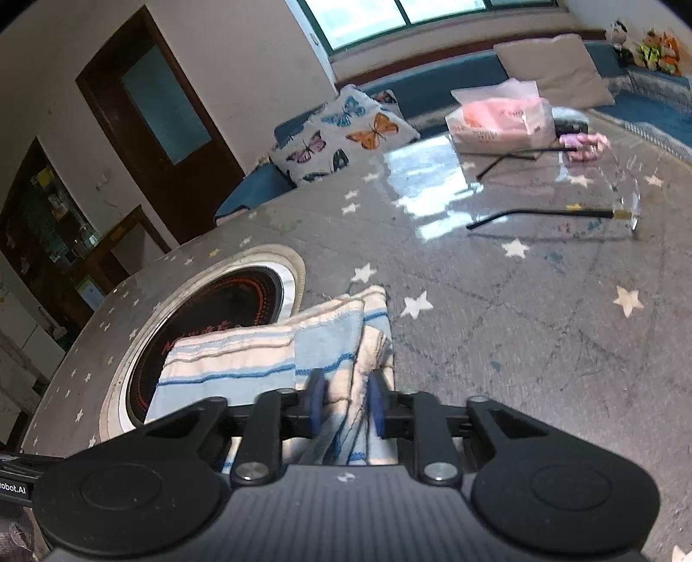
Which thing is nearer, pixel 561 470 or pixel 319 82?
pixel 561 470

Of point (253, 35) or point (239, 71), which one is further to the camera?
point (239, 71)

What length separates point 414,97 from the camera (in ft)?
4.84

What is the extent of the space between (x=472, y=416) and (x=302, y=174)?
59.54 inches

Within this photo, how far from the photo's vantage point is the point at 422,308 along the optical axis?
215 mm

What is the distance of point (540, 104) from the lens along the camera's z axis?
10.98 inches

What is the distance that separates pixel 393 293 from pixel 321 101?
1.90 m

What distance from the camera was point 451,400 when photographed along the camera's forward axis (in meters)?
0.16

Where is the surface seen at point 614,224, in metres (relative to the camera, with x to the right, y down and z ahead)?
(0.210, -0.058, 0.181)

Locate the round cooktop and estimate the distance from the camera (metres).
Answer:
(229, 298), 0.367 metres

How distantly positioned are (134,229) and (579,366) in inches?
118.18

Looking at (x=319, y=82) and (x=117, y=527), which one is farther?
(x=319, y=82)

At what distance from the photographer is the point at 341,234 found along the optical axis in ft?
1.14

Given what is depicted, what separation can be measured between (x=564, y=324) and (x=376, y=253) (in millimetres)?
176

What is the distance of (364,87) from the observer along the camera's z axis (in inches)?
60.08

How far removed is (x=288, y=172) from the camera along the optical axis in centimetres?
150.0

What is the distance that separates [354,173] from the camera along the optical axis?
490 mm

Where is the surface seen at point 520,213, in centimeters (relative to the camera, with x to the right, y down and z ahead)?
(15.0, -7.4, 24.1)
